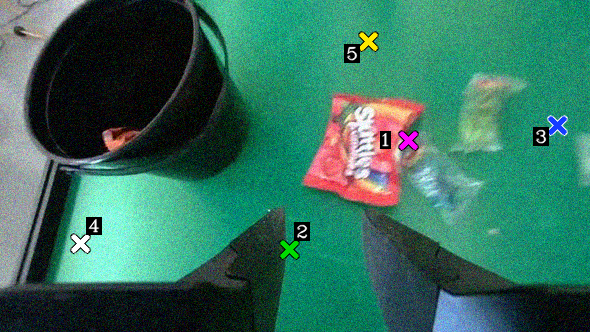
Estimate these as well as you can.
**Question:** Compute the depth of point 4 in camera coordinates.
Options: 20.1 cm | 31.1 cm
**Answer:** 31.1 cm

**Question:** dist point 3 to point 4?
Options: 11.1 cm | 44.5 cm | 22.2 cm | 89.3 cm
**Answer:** 44.5 cm

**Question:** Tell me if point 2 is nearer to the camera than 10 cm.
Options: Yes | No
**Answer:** No

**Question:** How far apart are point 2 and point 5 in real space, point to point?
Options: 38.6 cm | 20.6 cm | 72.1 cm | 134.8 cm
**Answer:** 20.6 cm

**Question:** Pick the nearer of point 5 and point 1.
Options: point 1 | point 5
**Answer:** point 1

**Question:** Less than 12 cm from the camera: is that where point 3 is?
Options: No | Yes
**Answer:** No

